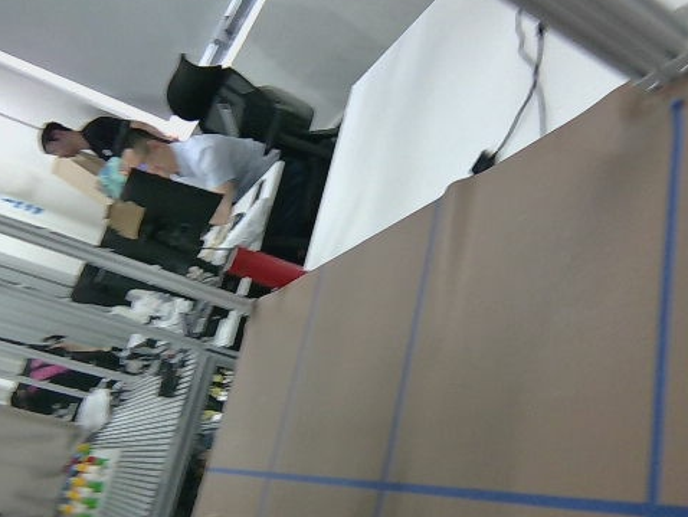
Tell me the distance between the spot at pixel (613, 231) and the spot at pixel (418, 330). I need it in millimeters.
299 millimeters
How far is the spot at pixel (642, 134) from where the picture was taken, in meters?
0.614 meters
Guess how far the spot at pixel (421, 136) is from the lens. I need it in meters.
1.084 meters
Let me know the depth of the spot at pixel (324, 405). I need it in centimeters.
98.1 centimeters
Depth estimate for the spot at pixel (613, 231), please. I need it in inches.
23.6 inches
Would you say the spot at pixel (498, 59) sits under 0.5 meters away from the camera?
no
